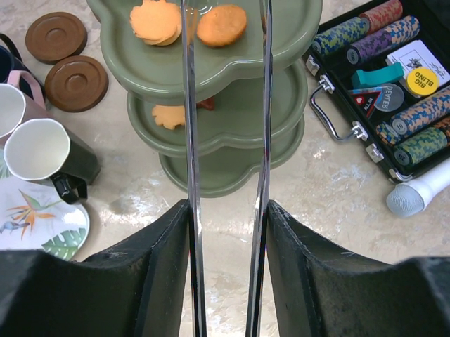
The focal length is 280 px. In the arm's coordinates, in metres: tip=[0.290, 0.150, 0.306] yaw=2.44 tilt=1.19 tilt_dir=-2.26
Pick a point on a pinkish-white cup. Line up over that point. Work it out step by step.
Pinkish-white cup: pixel (19, 109)
Where the gripper would land: (235, 242)
Error right in the picture ≈ -0.302 m
Error up in the picture ≈ 0.174 m
Picture right, in the arm's axes = (cos(yaw), sin(yaw)) = (cos(2.44), sin(2.44)) = (-0.764, 0.645)
Picture up, in the arm's axes = (-sin(yaw), cos(yaw)) = (-0.645, -0.764)
Move = error right × picture right + error up × picture up = -0.302 × (-0.764, 0.645) + 0.174 × (-0.645, -0.764) = (0.118, -0.328) m
Goal = tip + move = (0.290, 0.150) + (0.118, -0.328) = (0.408, -0.178) m
Length of the move = √(0.118² + (-0.328)²) = 0.349 m
Already lined up (within 0.02 m)? 0.349 ≥ 0.02, so no
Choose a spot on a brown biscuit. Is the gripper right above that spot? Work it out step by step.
Brown biscuit: pixel (222, 24)
Where the gripper would land: (235, 242)
Error right in the picture ≈ -0.006 m
Error up in the picture ≈ 0.148 m
Picture right, in the arm's axes = (cos(yaw), sin(yaw)) = (cos(2.44), sin(2.44)) = (-0.764, 0.645)
Picture up, in the arm's axes = (-sin(yaw), cos(yaw)) = (-0.645, -0.764)
Move = error right × picture right + error up × picture up = -0.006 × (-0.764, 0.645) + 0.148 × (-0.645, -0.764) = (-0.091, -0.117) m
Goal = tip + move = (0.290, 0.150) + (-0.091, -0.117) = (0.199, 0.033) m
Length of the move = √((-0.091)² + (-0.117)²) = 0.148 m
Lined up (within 0.02 m)? 0.148 ≥ 0.02, so no
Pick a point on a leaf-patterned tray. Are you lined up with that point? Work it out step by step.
Leaf-patterned tray: pixel (36, 220)
Where the gripper would land: (235, 242)
Error right in the picture ≈ -0.310 m
Error up in the picture ≈ 0.031 m
Picture right, in the arm's axes = (cos(yaw), sin(yaw)) = (cos(2.44), sin(2.44)) = (-0.764, 0.645)
Picture up, in the arm's axes = (-sin(yaw), cos(yaw)) = (-0.645, -0.764)
Move = error right × picture right + error up × picture up = -0.310 × (-0.764, 0.645) + 0.031 × (-0.645, -0.764) = (0.217, -0.224) m
Goal = tip + move = (0.290, 0.150) + (0.217, -0.224) = (0.507, -0.074) m
Length of the move = √(0.217² + (-0.224)²) = 0.312 m
Lined up (within 0.02 m)? 0.312 ≥ 0.02, so no
